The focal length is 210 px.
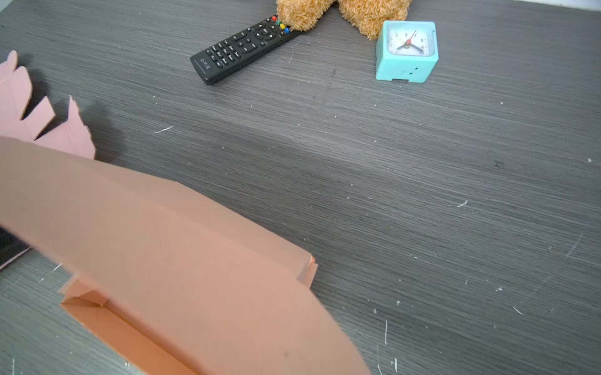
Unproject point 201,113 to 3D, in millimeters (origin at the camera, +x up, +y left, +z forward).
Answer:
(91, 109, 268)

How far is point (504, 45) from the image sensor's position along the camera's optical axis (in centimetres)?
26.8

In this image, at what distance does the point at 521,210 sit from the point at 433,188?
7.9 centimetres

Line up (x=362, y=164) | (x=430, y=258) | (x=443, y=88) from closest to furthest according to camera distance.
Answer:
(x=430, y=258)
(x=362, y=164)
(x=443, y=88)

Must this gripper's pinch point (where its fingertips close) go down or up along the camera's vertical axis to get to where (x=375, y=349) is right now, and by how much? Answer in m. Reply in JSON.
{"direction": "down", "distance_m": 0.074}

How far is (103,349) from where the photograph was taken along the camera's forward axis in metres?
0.190

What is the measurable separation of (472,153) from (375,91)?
12.3 centimetres

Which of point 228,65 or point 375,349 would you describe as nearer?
point 375,349

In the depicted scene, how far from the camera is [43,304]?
207mm

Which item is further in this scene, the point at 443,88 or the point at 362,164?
the point at 443,88

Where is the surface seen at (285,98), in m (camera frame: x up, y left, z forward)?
(0.107, 0.002, 0.265)

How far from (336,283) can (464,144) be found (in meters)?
0.197

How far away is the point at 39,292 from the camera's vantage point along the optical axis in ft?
0.693

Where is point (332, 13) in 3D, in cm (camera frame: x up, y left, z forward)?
(24.3, -6.7, 31.0)

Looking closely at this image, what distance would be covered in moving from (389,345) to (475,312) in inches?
3.08

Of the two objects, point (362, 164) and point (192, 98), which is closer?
point (362, 164)

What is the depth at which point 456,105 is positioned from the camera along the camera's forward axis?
0.800ft

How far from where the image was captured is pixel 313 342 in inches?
2.76

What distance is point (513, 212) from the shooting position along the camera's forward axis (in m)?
0.201

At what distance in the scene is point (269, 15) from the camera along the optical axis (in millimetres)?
320

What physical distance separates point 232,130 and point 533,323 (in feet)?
1.076

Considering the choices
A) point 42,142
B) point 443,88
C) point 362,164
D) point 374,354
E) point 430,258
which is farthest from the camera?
point 42,142

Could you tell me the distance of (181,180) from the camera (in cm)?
23.9

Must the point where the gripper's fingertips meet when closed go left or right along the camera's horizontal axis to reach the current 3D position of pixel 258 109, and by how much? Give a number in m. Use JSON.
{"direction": "left", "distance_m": 0.035}

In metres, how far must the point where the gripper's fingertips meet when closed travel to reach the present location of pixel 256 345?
0.031

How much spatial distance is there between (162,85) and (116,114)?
2.70 inches

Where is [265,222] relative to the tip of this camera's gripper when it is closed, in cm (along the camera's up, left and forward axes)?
(1.8, 2.1, 12.1)
